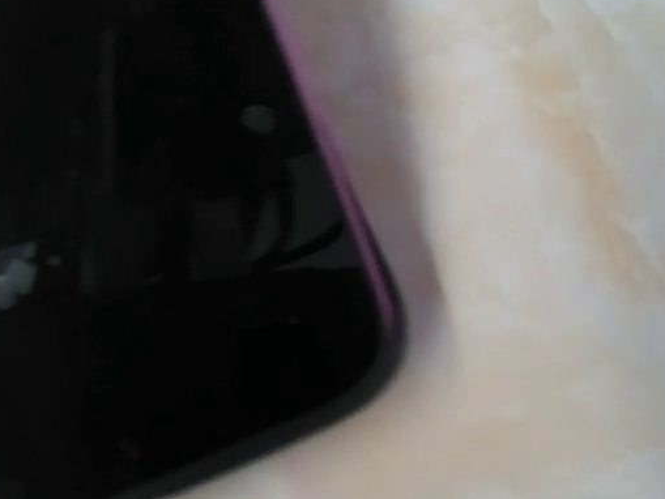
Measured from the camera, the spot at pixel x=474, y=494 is 4.2 inches away.
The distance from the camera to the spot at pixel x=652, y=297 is 4.5 inches.
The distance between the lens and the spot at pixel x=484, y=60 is 4.8 inches.
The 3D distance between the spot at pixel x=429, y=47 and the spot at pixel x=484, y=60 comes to 0.4 inches.
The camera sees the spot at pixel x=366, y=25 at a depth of 4.9 inches.
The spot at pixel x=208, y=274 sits 3.9 inches from the camera.
